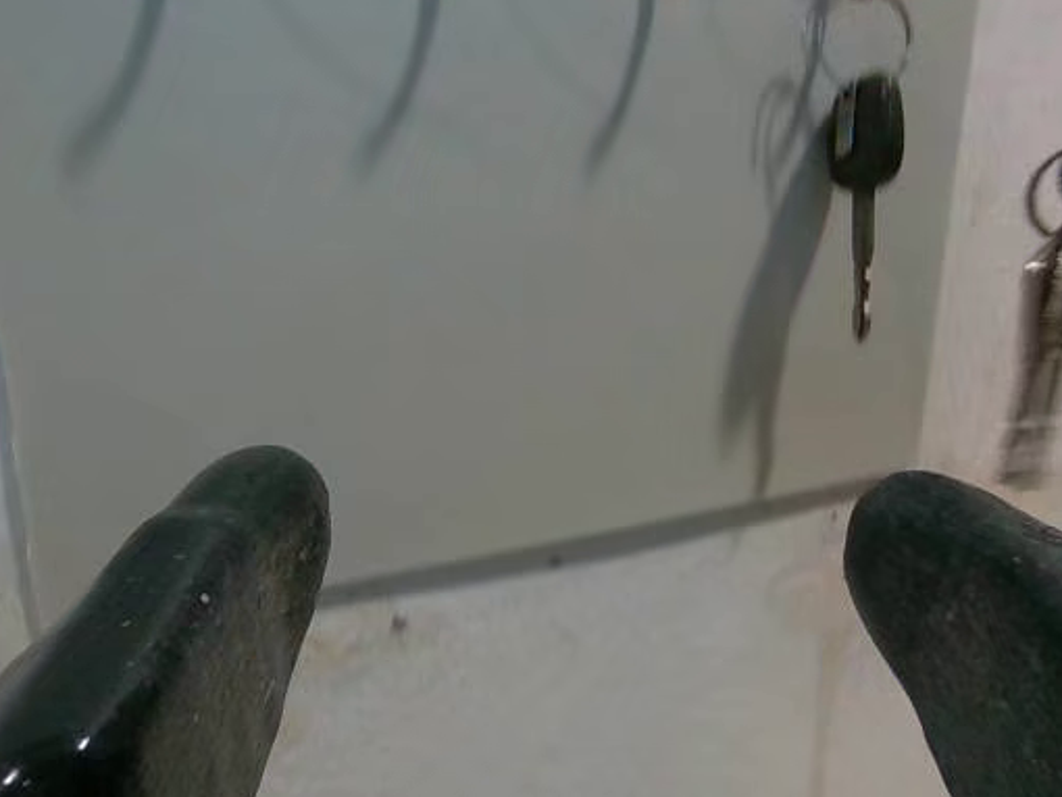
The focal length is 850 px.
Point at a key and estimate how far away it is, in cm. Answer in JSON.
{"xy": [867, 125], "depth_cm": 24.5}
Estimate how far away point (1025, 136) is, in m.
0.306
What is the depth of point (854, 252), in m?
0.278
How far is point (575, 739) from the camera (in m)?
0.295
